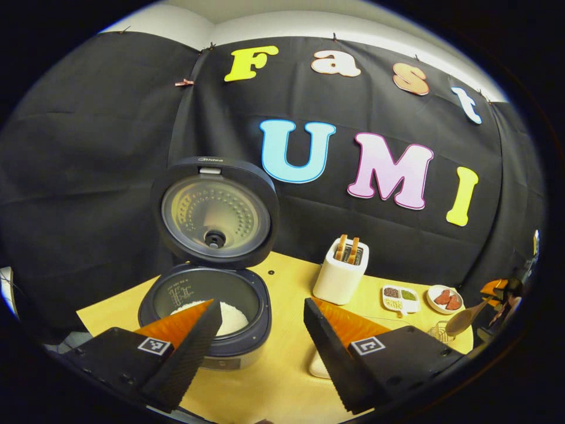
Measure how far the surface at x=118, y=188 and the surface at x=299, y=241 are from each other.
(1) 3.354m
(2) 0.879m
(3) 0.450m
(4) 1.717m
2
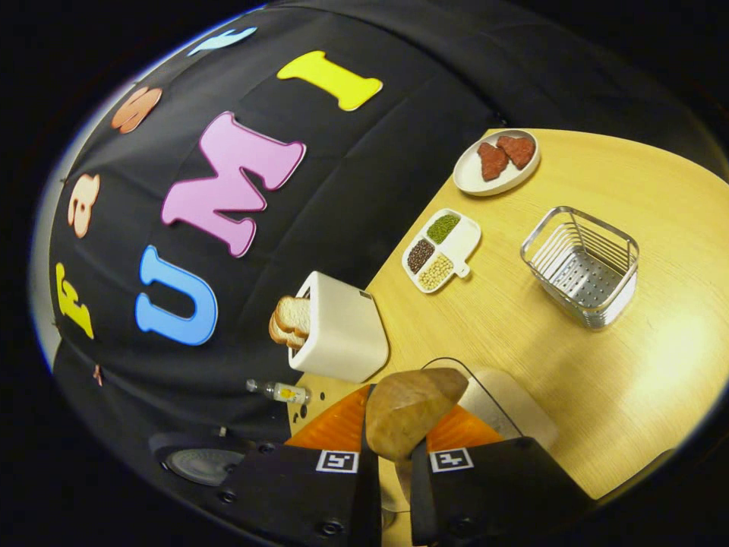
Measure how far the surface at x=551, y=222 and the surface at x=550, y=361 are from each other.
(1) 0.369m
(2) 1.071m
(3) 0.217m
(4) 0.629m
3
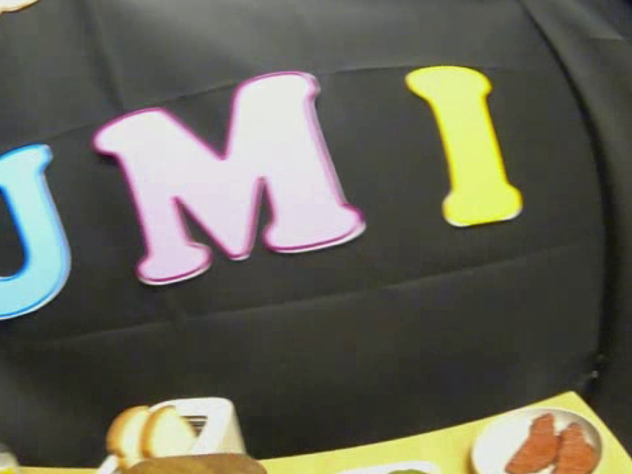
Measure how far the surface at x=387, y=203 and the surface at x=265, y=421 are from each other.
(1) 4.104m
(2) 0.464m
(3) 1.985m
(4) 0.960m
2
